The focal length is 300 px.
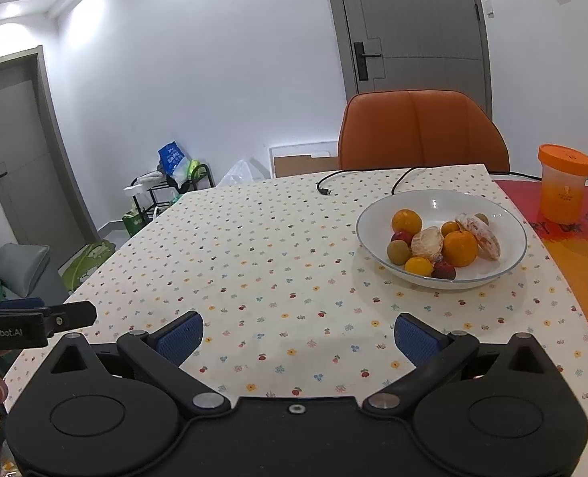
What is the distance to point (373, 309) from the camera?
27.9cm

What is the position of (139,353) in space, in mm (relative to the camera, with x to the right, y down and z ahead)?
(-44, 32, 73)

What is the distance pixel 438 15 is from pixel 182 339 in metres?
1.89

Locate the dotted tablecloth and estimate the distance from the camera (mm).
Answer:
(249, 259), 398 mm

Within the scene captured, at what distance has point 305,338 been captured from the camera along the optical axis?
0.854 feet

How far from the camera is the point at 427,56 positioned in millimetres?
1337

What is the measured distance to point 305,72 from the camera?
157.4 centimetres

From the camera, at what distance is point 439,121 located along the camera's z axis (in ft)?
2.26

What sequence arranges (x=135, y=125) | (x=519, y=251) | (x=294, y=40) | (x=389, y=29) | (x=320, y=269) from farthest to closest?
(x=135, y=125), (x=294, y=40), (x=389, y=29), (x=320, y=269), (x=519, y=251)

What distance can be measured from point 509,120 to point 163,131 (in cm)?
222.4

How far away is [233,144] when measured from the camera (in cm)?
190.6

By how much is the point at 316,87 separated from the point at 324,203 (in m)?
1.39

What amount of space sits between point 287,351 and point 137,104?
2.29 m

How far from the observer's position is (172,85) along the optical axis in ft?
5.78

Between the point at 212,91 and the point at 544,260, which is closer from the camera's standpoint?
the point at 544,260

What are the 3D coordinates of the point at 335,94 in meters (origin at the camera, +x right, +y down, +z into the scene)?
(0.240, -0.845, 1.610)

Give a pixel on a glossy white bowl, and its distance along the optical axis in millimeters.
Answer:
(505, 227), 302 millimeters

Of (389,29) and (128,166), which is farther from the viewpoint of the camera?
(128,166)

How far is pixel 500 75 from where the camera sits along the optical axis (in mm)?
1154
